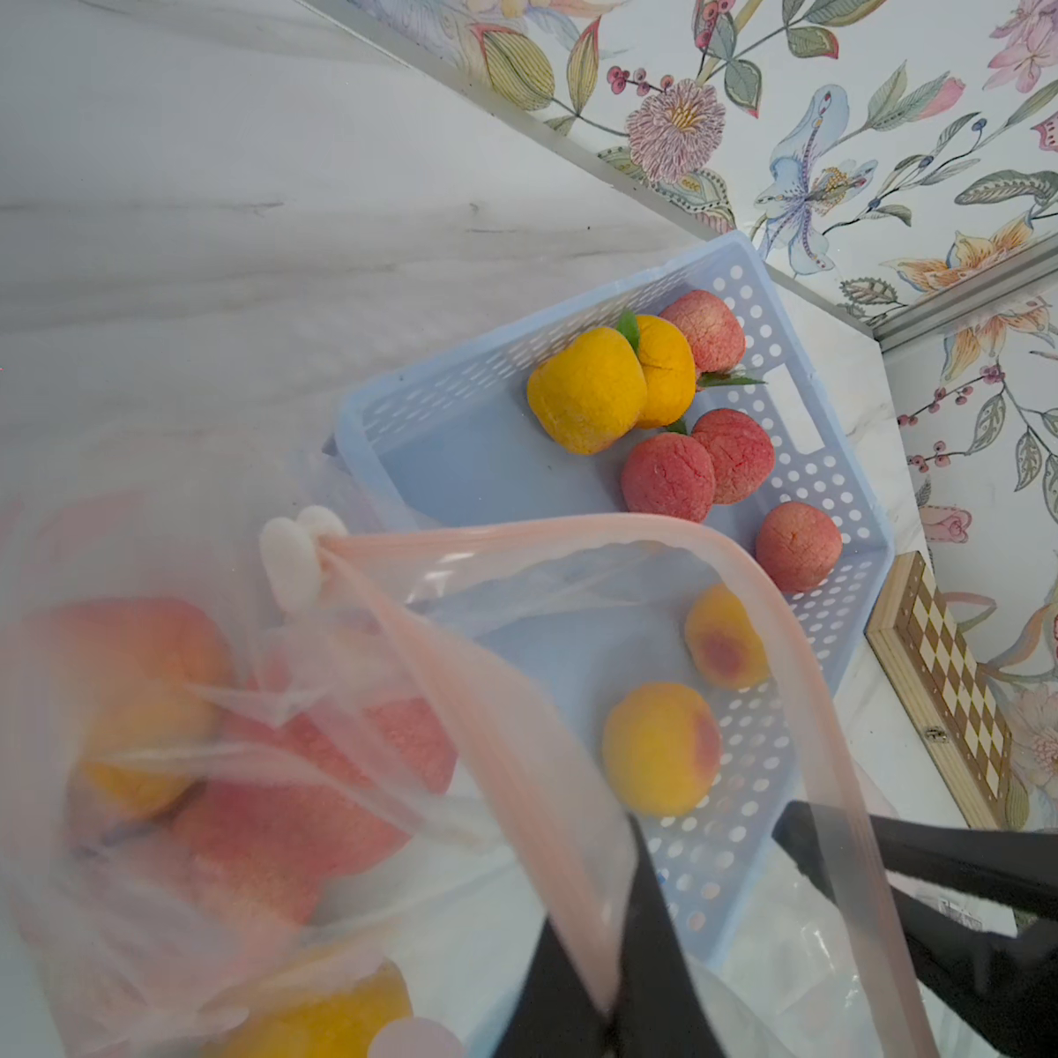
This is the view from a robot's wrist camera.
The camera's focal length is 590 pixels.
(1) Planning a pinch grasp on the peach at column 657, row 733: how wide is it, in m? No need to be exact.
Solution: 0.06 m
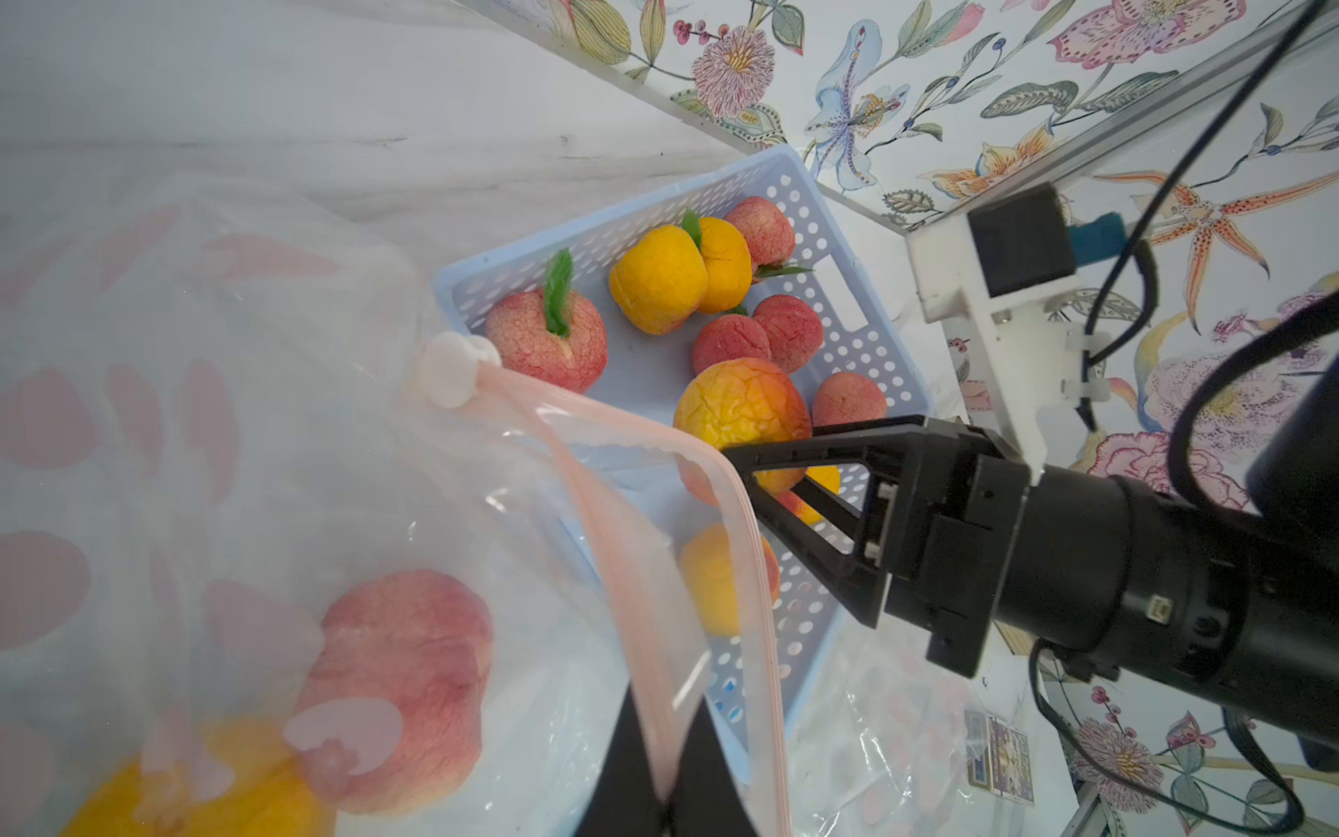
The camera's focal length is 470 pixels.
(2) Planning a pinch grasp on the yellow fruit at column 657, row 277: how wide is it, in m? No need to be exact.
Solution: 0.06 m
